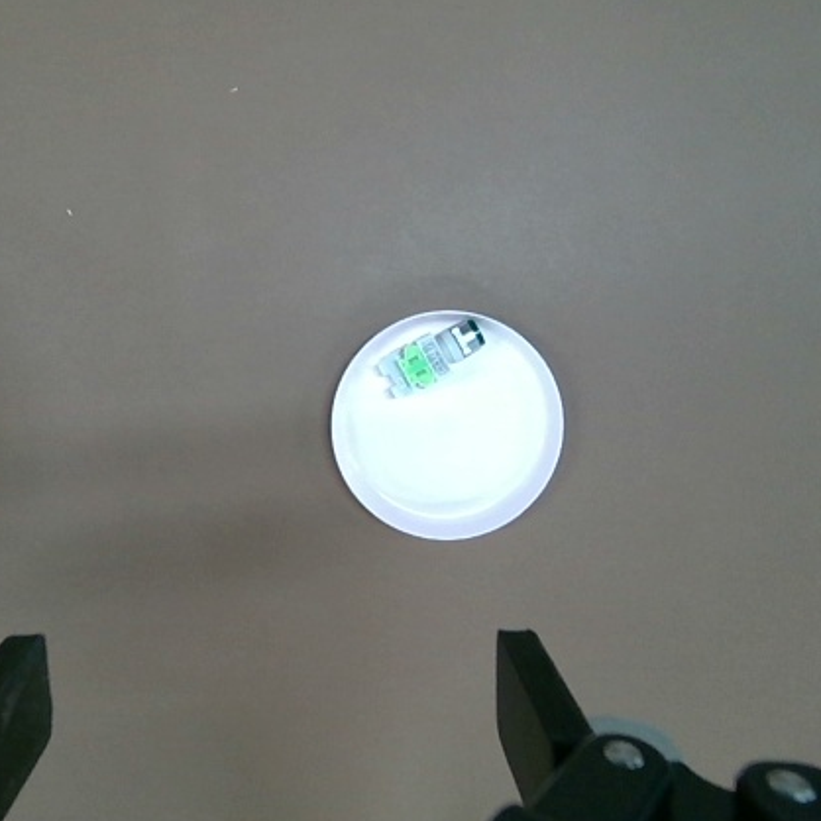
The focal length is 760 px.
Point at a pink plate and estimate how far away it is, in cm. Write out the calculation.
Location: (476, 474)
Edges: (366, 507), (530, 343)
Size in the image = sqrt((530 - 366)^2 + (507 - 343)^2) = 232 px
Real size ≈ 18.5 cm
Depth = focal length * real size / size in the image = 760 * 18.5 / 232 = 60.6 cm
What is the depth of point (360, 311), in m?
0.617
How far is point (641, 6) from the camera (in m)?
0.591
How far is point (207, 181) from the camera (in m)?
0.614
